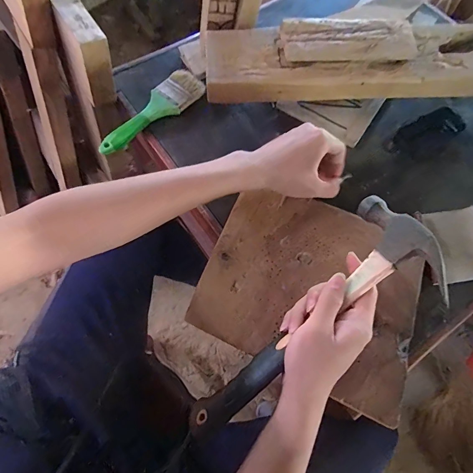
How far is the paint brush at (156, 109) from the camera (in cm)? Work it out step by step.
Edge pixels: (102, 154), (195, 76)
Real span parallel to the image plane ≈ 19.2 cm
Span in the image = √((195 - 102)² + (154 - 76)²) = 121 px
Focal length ≈ 330 px
Distance = focal length × real span / span in the image = 330 × 19.2 / 121 = 52.4 cm
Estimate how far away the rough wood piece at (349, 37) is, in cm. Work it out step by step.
Edge pixels: (279, 40), (414, 38)
Real span parallel to the image plane ≈ 19.5 cm
Span in the image = √((414 - 279)² + (40 - 38)²) = 135 px
Distance = focal length × real span / span in the image = 330 × 19.5 / 135 = 47.7 cm
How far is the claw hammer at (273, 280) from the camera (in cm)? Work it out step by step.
Edge pixels: (188, 306), (448, 306)
Real span parallel to the image plane ≈ 27.4 cm
Span in the image = 448 - 188 = 260 px
Distance = focal length × real span / span in the image = 330 × 27.4 / 260 = 34.8 cm
